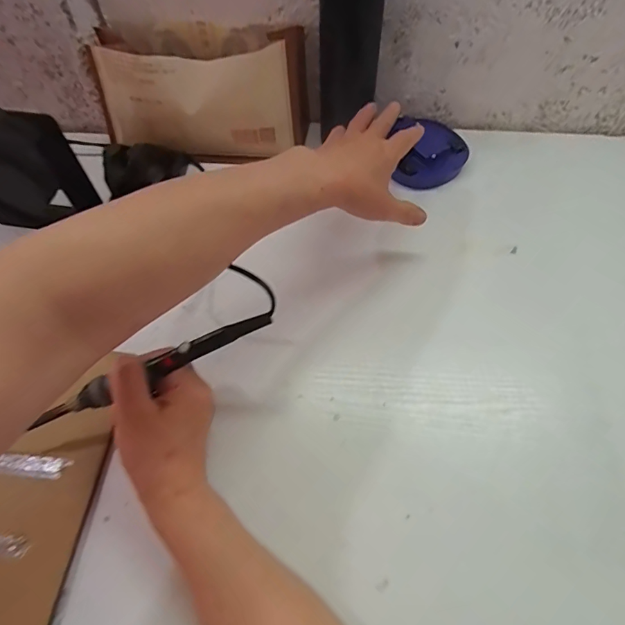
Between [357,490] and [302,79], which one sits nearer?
[357,490]

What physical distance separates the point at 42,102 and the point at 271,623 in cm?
64.4

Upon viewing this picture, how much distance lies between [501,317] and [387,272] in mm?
116

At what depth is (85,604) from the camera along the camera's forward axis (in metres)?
0.287

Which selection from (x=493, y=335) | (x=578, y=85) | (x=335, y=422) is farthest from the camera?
(x=578, y=85)

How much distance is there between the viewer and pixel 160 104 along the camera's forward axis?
1.543ft

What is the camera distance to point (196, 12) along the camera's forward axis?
469mm

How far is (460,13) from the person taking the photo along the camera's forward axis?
444 millimetres

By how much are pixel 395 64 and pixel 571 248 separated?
0.289m

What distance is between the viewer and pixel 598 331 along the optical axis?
39.5cm

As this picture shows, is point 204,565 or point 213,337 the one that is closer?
point 204,565

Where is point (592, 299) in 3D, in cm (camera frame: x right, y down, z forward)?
(27.4, -1.3, 41.2)

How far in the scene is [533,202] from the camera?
469 mm

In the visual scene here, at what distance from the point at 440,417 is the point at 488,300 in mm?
135

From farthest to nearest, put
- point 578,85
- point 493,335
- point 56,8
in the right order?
point 578,85 → point 56,8 → point 493,335

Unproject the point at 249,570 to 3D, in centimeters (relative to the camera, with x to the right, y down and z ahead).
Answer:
(-3.8, 15.5, 25.3)

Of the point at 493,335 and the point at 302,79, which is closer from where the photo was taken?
the point at 493,335

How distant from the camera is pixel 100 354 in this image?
9.18 inches

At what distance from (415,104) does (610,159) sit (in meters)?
0.240

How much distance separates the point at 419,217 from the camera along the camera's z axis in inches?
15.55

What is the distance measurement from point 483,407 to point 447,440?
0.044 m

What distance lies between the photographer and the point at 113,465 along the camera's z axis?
1.073 feet

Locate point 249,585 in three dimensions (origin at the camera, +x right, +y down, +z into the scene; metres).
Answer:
(-0.037, 0.161, 0.248)
